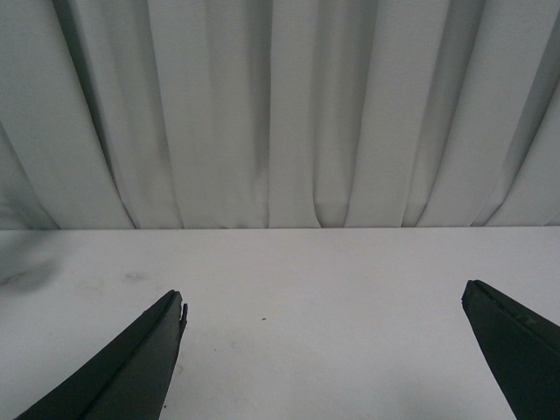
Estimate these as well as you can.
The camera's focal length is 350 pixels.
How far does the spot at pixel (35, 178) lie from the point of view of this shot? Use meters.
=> ~0.531 meters
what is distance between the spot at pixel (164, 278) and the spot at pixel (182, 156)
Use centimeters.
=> ~17.7 centimeters
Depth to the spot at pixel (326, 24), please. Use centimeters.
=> ~41.5 centimeters
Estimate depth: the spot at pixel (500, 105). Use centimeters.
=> ~45.0 centimeters
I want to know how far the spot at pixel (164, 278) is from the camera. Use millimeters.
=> ~487 millimeters
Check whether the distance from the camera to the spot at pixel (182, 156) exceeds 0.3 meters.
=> yes
